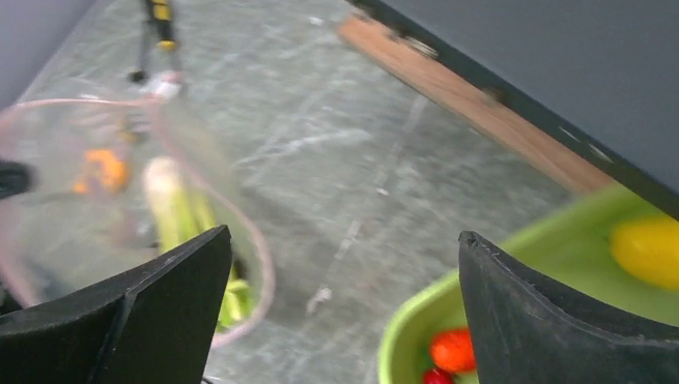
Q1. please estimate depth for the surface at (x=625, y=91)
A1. Maybe 19.2 cm.

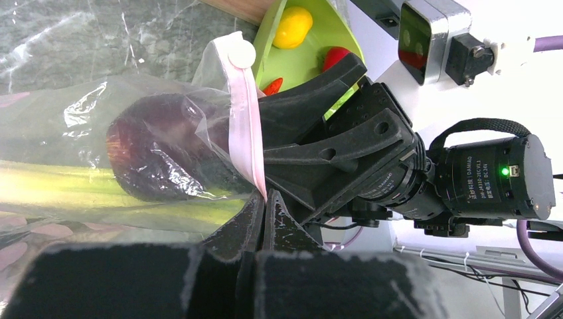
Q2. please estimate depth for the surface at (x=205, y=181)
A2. Maybe 18.4 cm.

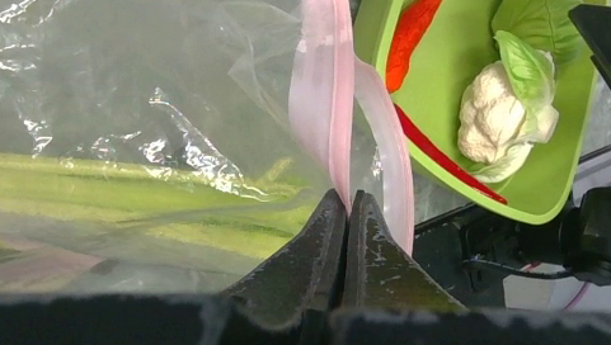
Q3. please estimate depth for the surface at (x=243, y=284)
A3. Maybe 8.7 cm.

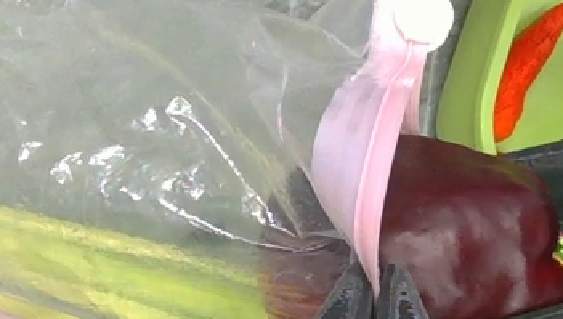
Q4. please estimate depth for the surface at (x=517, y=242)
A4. Maybe 15.9 cm.

